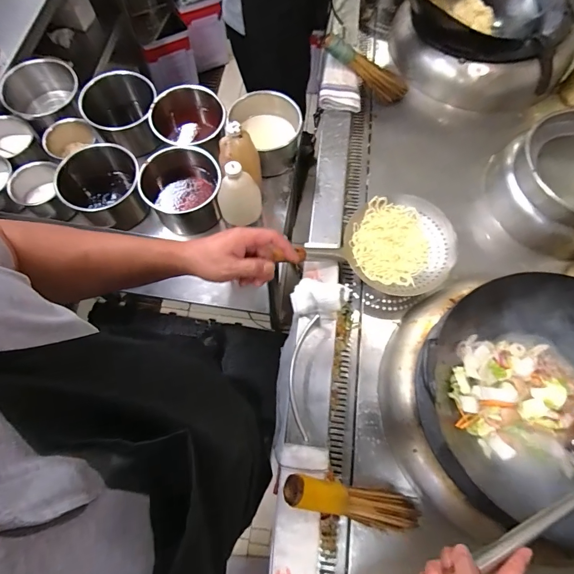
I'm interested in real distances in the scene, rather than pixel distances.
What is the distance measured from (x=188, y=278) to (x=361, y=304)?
79.6cm

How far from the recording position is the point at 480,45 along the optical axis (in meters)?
1.012

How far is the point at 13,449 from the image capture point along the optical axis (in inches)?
8.29

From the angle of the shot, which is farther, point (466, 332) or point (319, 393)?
point (319, 393)

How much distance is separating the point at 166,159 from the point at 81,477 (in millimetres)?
721

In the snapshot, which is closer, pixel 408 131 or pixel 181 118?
pixel 181 118

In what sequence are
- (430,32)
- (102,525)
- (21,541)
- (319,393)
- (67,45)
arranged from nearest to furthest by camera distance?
(21,541)
(102,525)
(319,393)
(430,32)
(67,45)

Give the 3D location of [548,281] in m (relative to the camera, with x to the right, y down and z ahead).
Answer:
(0.484, -0.011, 0.657)

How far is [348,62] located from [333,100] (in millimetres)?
123

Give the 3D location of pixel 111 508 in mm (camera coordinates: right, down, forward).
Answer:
(-123, 155, 248)

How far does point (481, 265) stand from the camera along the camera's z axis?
0.973 meters

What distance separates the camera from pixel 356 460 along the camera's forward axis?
0.756 m

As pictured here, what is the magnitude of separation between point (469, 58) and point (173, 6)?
1380 millimetres

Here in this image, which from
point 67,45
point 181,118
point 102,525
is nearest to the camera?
point 102,525

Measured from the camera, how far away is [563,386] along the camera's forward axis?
684mm

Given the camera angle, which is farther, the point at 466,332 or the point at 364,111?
the point at 364,111

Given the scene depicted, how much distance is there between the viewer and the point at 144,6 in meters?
1.644

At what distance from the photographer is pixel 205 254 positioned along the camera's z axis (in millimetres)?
438

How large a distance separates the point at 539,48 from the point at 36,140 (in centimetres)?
136.2

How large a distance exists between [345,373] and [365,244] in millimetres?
312

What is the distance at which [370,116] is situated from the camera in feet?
3.585

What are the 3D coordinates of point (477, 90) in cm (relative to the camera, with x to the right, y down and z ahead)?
(57.9, -60.0, 108.1)

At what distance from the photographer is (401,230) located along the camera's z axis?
2.877ft
